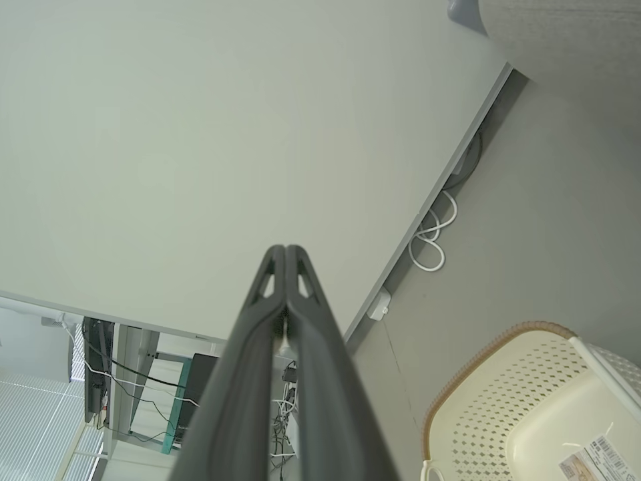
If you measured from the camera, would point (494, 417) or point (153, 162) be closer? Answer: point (494, 417)
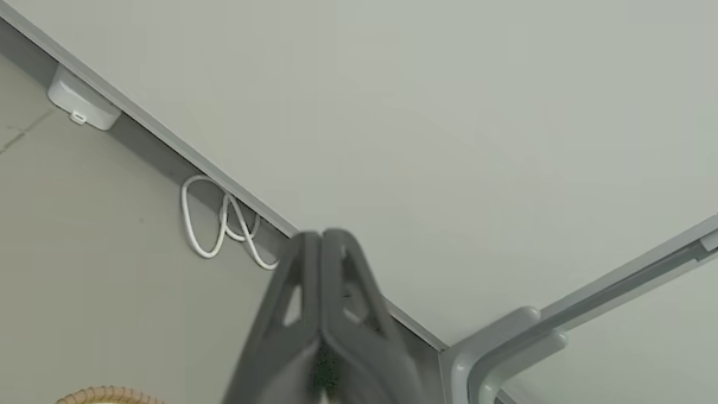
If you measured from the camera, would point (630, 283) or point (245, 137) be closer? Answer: point (245, 137)
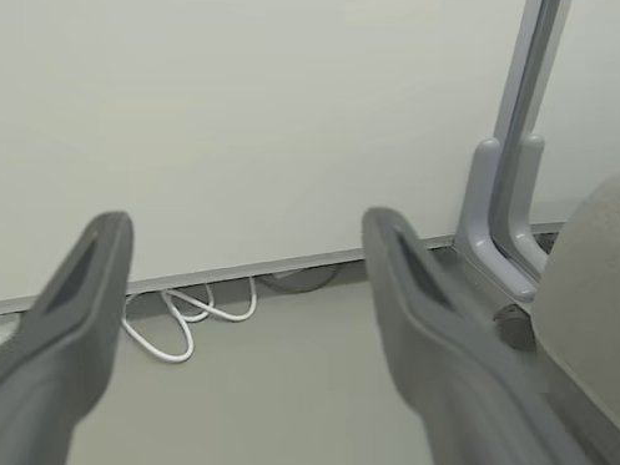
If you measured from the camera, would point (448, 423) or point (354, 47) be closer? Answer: point (448, 423)
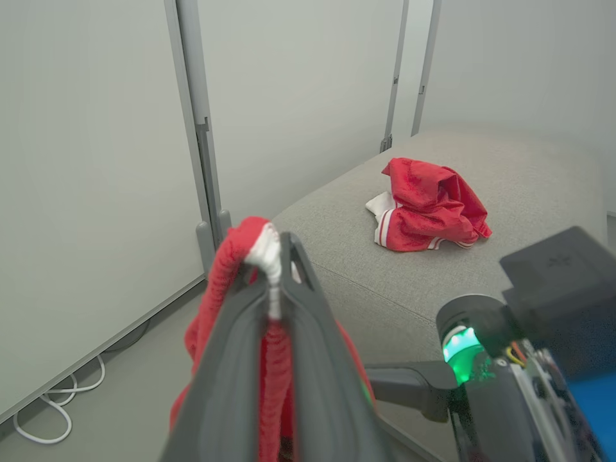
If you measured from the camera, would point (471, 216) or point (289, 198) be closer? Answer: point (471, 216)
